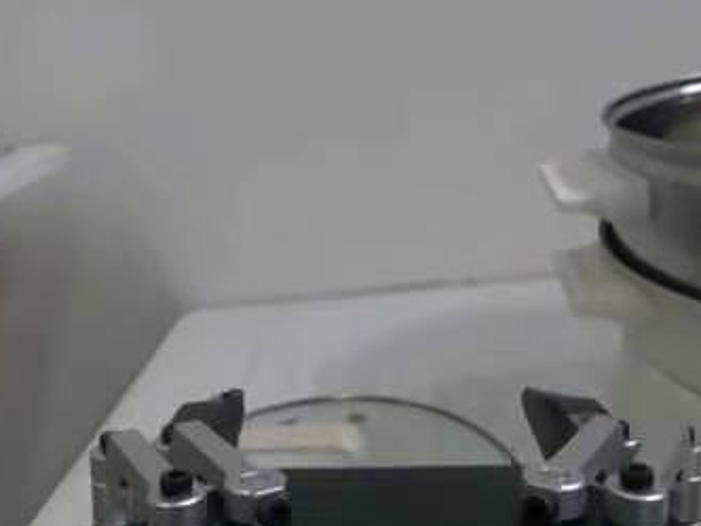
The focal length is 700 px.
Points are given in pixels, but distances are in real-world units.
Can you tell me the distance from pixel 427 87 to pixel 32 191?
44.5 cm

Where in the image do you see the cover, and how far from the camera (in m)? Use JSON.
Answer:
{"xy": [343, 427], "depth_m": 0.412}

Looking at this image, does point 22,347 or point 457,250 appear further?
point 22,347

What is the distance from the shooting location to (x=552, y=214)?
0.725m

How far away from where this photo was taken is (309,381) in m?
0.606

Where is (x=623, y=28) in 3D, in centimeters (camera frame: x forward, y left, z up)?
(65.6, -25.9, 22.2)

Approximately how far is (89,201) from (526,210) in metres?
0.472

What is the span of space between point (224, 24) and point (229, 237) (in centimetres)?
22.4

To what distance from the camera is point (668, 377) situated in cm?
37.3

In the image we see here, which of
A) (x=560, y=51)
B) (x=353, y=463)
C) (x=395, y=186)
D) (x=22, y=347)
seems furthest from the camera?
(x=22, y=347)

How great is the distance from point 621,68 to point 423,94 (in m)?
0.192

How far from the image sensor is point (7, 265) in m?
0.797

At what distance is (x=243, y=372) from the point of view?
639 mm

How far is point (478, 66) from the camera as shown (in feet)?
2.230

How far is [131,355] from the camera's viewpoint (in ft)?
2.713

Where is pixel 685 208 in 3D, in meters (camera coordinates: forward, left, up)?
(0.325, -0.156, 0.026)

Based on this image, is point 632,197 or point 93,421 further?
point 93,421

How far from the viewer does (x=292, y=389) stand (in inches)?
23.56
